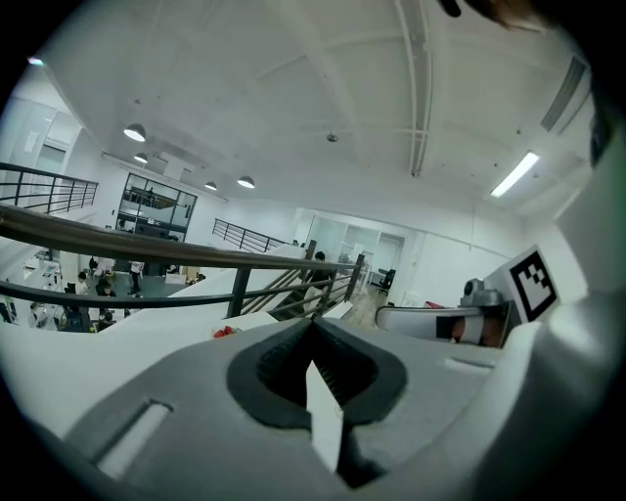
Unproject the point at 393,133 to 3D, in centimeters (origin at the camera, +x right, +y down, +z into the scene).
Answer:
(153.9, -216.4, 217.6)

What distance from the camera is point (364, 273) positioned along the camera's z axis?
5073mm

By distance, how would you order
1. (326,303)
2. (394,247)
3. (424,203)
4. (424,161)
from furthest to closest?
(394,247) > (424,203) > (424,161) > (326,303)

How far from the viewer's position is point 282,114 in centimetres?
247.5

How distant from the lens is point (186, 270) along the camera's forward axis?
6007 millimetres

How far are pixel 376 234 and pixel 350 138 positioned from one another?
10.933 feet

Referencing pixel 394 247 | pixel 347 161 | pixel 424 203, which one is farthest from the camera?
pixel 394 247

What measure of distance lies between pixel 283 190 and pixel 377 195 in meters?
2.94

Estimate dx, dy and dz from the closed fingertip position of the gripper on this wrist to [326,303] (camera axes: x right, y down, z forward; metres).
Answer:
(0.179, 0.715, 1.821)

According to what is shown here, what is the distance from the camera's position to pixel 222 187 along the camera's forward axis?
5839mm

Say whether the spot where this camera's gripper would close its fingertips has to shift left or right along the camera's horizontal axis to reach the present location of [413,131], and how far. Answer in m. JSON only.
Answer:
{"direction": "right", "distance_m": 1.381}

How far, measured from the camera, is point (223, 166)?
476.2 cm

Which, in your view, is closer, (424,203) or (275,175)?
(424,203)

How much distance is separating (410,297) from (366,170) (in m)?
3.19

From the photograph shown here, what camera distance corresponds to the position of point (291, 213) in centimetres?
498.2

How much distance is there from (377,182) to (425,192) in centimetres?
119.3

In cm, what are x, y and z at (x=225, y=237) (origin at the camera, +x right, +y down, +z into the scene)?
(-400.5, -47.2, 622.4)

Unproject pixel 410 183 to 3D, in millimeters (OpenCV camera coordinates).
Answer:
(2320, -1522, 2968)

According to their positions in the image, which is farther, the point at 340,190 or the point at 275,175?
the point at 275,175

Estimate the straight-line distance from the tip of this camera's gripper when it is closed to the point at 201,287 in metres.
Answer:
2.50

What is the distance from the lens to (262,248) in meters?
5.33

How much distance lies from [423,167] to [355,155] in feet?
5.33

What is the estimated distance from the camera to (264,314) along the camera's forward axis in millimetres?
669

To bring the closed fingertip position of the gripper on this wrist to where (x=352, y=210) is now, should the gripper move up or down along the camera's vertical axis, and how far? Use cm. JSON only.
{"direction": "up", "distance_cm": 97.4}

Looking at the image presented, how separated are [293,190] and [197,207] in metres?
5.00

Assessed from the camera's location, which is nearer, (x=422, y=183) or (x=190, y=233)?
(x=422, y=183)

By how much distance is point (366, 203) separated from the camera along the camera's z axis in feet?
11.25
